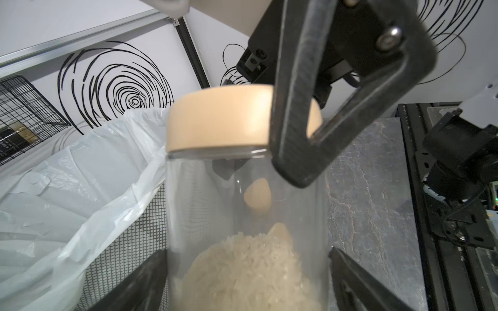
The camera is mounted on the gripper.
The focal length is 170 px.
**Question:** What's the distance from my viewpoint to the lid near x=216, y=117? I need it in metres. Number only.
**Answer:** 0.059

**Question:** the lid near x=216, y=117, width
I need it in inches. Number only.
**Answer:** 0.8

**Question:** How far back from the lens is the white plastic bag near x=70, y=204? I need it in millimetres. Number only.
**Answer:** 270

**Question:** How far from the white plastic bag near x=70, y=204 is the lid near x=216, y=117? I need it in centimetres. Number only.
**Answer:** 34.9

